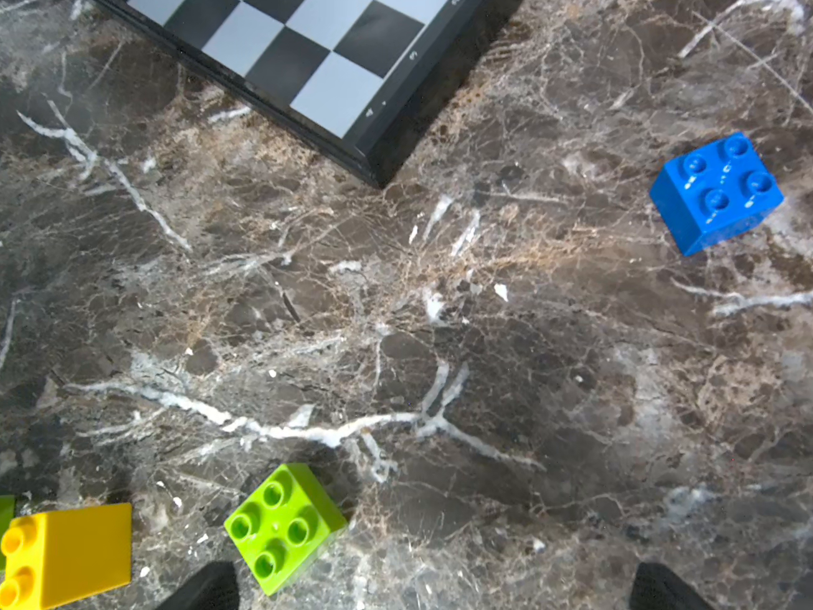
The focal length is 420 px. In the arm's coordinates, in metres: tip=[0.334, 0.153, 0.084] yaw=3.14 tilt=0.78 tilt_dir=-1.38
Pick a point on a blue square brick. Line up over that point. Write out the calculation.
Blue square brick: pixel (717, 192)
Where the gripper would land: (467, 536)
Offset right in the picture ≈ 0.100 m
Offset up in the picture ≈ 0.118 m
Picture right, in the arm's axes = (cos(yaw), sin(yaw)) = (cos(3.14), sin(3.14)) = (-1.000, 0.002)
Picture up, in the arm's axes = (-sin(yaw), cos(yaw)) = (-0.002, -1.000)
Move = offset right · picture right + offset up · picture up = 0.100 · (-1.000, 0.002) + 0.118 · (-0.002, -1.000) = (-0.100, -0.118) m
Goal = tip + move = (0.334, 0.153) + (-0.100, -0.118) = (0.234, 0.035) m
Distance to move = √((-0.100)² + (-0.118)²) = 0.155 m
Lined up already (within 0.02 m)? 0.155 ≥ 0.02, so no
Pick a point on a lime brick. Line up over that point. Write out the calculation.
Lime brick: pixel (285, 521)
Where the gripper would land: (467, 536)
Offset right in the picture ≈ -0.066 m
Offset up in the picture ≈ 0.006 m
Picture right, in the arm's axes = (cos(yaw), sin(yaw)) = (cos(3.14), sin(3.14)) = (-1.000, 0.002)
Picture up, in the arm's axes = (-sin(yaw), cos(yaw)) = (-0.002, -1.000)
Move = offset right · picture right + offset up · picture up = -0.066 · (-1.000, 0.002) + 0.006 · (-0.002, -1.000) = (0.066, -0.006) m
Goal = tip + move = (0.334, 0.153) + (0.066, -0.006) = (0.400, 0.147) m
Distance to move = √(0.066² + (-0.006)²) = 0.066 m
Lined up already (within 0.02 m)? 0.066 ≥ 0.02, so no
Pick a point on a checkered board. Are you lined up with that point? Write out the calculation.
Checkered board: pixel (314, 30)
Where the gripper would land: (467, 536)
Offset right in the picture ≈ -0.064 m
Offset up in the picture ≈ 0.211 m
Picture right, in the arm's axes = (cos(yaw), sin(yaw)) = (cos(3.14), sin(3.14)) = (-1.000, 0.002)
Picture up, in the arm's axes = (-sin(yaw), cos(yaw)) = (-0.002, -1.000)
Move = offset right · picture right + offset up · picture up = -0.064 · (-1.000, 0.002) + 0.211 · (-0.002, -1.000) = (0.064, -0.211) m
Goal = tip + move = (0.334, 0.153) + (0.064, -0.211) = (0.398, -0.058) m
Distance to move = √(0.064² + (-0.211)²) = 0.220 m
Lined up (within 0.02 m)? 0.220 ≥ 0.02, so no
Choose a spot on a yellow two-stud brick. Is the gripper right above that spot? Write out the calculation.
Yellow two-stud brick: pixel (65, 550)
Where the gripper would land: (467, 536)
Offset right in the picture ≈ -0.149 m
Offset up in the picture ≈ -0.005 m
Picture right, in the arm's axes = (cos(yaw), sin(yaw)) = (cos(3.14), sin(3.14)) = (-1.000, 0.002)
Picture up, in the arm's axes = (-sin(yaw), cos(yaw)) = (-0.002, -1.000)
Move = offset right · picture right + offset up · picture up = -0.149 · (-1.000, 0.002) + (-0.005) · (-0.002, -1.000) = (0.149, 0.005) m
Goal = tip + move = (0.334, 0.153) + (0.149, 0.005) = (0.483, 0.158) m
Distance to move = √(0.149² + 0.005²) = 0.149 m
Lined up (within 0.02 m)? 0.149 ≥ 0.02, so no
